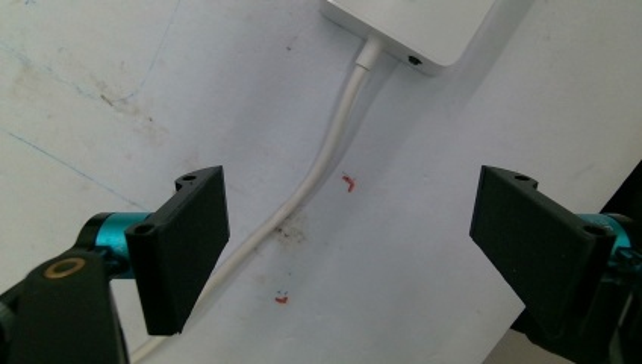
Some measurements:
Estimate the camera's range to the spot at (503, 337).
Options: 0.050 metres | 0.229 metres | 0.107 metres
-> 0.229 metres
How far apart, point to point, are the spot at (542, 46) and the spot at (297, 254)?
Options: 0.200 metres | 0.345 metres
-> 0.200 metres
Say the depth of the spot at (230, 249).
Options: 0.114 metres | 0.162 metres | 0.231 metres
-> 0.231 metres
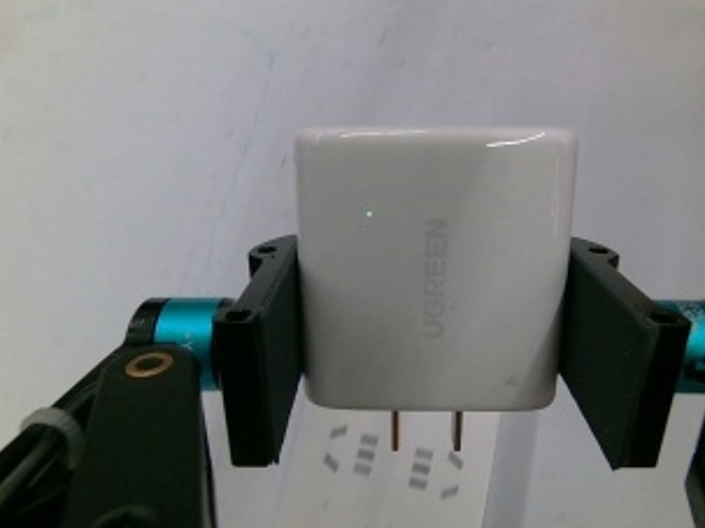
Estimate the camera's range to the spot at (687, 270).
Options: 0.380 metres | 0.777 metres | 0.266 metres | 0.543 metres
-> 0.266 metres
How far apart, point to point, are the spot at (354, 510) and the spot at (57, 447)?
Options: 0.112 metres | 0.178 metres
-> 0.178 metres
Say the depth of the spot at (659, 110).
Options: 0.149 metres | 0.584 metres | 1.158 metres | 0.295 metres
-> 0.295 metres
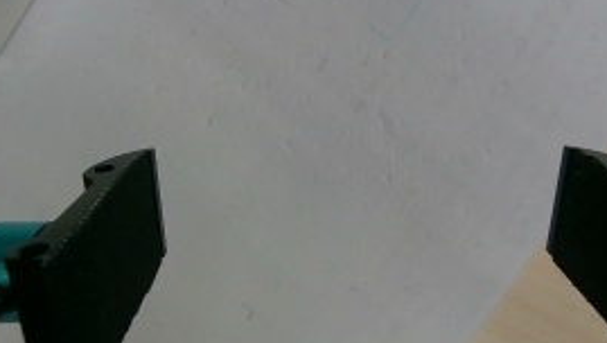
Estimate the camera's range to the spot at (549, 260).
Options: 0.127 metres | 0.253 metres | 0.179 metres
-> 0.253 metres
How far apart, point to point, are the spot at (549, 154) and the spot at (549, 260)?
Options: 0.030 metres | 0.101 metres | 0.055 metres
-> 0.055 metres
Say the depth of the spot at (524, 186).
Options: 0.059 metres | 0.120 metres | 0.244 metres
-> 0.244 metres
